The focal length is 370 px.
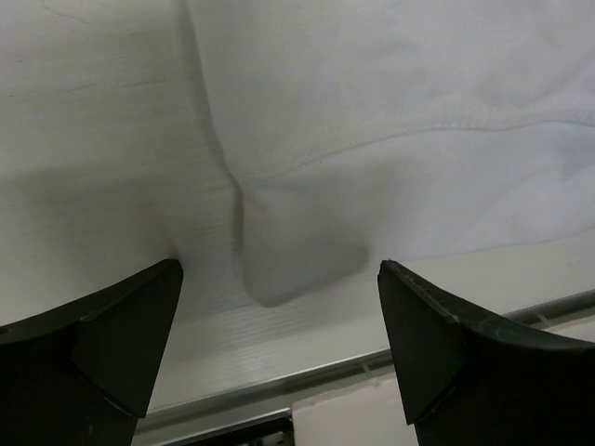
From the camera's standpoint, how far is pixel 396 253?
0.179 m

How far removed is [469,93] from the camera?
5.29 inches

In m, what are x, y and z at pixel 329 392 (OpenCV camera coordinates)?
(0.027, 0.113, 0.246)

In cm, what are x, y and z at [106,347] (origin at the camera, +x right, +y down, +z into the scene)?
(-4.7, 3.1, 9.2)

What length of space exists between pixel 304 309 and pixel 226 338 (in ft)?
0.140

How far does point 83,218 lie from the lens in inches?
4.99

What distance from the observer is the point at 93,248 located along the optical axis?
135mm

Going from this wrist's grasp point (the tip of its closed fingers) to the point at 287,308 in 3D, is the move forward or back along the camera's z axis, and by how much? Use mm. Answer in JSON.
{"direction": "forward", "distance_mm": 35}

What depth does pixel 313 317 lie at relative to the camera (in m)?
0.194

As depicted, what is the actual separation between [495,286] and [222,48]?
20.6 cm

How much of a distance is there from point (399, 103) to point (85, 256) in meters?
0.129

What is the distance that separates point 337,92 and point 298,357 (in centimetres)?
15.4

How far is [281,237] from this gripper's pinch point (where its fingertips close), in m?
0.013

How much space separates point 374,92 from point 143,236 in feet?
0.324

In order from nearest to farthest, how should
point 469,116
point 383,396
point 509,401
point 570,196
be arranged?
point 509,401
point 469,116
point 570,196
point 383,396

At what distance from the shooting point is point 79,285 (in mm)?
144

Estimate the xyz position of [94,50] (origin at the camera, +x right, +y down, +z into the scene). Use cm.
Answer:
(-5.3, -4.8, 9.8)

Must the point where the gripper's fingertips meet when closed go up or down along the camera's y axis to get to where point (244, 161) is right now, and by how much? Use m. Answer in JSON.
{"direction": "up", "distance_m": 0.040}

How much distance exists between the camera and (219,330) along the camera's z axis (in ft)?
0.595

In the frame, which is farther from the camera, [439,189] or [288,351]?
[288,351]

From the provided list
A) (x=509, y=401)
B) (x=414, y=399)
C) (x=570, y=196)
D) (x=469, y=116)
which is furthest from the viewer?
(x=570, y=196)

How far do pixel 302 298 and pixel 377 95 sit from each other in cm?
10.2

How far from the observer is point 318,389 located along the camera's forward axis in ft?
0.802

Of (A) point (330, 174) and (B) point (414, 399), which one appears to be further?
(A) point (330, 174)

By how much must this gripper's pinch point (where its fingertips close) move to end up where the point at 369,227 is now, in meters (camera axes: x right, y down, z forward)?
(0.041, -0.016, 0.014)

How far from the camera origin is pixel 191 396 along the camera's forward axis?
0.213 metres

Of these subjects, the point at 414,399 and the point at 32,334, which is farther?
the point at 414,399
